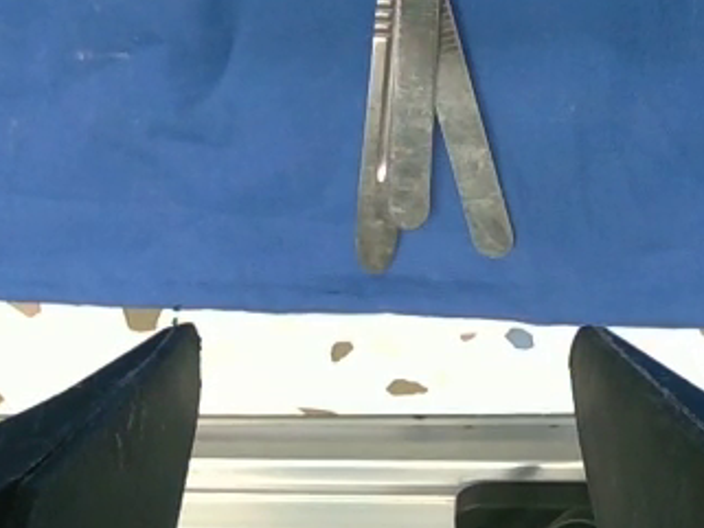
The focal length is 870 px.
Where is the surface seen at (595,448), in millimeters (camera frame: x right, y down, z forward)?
(38, 28, 132)

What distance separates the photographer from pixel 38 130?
0.234 meters

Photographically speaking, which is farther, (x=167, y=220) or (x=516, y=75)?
(x=167, y=220)

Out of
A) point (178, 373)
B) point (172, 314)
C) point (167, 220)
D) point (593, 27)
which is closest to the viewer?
point (178, 373)

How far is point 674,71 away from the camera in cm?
19.7

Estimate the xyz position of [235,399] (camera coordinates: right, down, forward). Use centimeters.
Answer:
(-3.9, 4.6, 29.5)

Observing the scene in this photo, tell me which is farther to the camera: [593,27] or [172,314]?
[172,314]

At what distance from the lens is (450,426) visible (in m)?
0.290

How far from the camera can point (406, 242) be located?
239 mm

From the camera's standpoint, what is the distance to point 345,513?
0.321 meters

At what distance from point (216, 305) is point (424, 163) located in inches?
3.17

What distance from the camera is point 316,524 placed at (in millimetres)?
326

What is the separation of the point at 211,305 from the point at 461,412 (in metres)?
0.090

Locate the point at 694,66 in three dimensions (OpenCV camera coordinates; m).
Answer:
(0.079, -0.046, 0.195)

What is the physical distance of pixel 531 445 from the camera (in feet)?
0.947

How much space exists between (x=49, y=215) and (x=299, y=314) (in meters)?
0.078

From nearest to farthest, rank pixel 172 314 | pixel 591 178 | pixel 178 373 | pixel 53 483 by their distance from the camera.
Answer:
pixel 53 483 → pixel 178 373 → pixel 591 178 → pixel 172 314

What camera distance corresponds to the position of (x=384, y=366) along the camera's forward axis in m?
0.277

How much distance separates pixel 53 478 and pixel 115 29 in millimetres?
151

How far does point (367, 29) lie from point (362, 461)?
6.29 inches

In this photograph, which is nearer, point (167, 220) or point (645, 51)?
point (645, 51)

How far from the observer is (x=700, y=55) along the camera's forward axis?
0.194 meters

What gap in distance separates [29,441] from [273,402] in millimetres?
200
